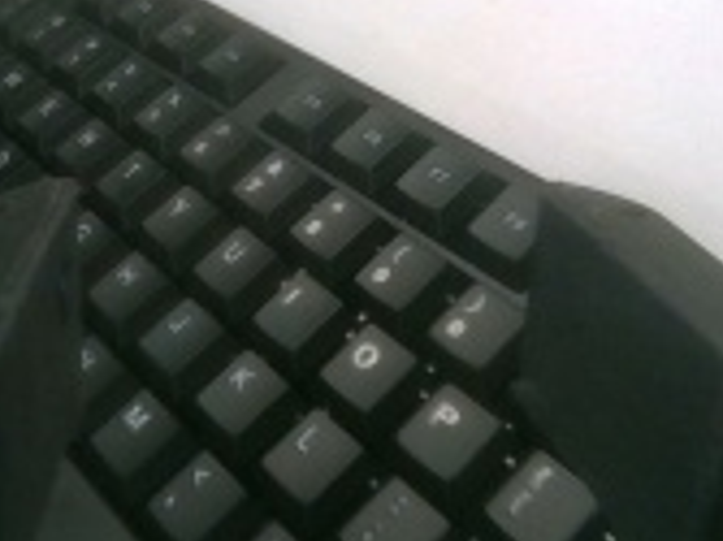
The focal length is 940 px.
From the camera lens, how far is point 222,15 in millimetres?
242

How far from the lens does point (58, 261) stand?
8.8 centimetres

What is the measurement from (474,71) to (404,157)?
5.3 centimetres

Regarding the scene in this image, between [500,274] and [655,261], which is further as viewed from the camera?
[500,274]

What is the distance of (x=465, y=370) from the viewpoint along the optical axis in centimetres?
17.2

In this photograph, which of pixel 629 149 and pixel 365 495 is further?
pixel 629 149

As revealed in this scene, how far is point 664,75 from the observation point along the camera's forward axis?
23.5 centimetres

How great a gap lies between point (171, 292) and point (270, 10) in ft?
0.383

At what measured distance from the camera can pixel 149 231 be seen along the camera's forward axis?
20.2 centimetres

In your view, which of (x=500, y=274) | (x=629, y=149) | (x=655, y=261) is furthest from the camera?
(x=629, y=149)

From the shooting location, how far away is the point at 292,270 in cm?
19.2

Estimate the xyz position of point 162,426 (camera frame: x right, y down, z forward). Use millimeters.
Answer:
(-37, 29, 175)

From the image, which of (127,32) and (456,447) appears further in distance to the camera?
(127,32)

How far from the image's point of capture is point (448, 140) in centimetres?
20.5

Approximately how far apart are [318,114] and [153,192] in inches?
1.62

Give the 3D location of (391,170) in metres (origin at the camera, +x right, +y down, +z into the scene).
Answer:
(0.006, -0.021, 0.203)

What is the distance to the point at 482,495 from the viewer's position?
0.523ft

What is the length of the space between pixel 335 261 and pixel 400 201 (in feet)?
0.064

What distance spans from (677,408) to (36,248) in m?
0.056

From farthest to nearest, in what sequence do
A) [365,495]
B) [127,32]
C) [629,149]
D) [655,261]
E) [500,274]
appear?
[127,32] > [629,149] > [500,274] > [365,495] > [655,261]

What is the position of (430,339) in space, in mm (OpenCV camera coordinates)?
(12, 12, 176)

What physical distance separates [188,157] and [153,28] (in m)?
0.054

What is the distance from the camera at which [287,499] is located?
16.4 centimetres
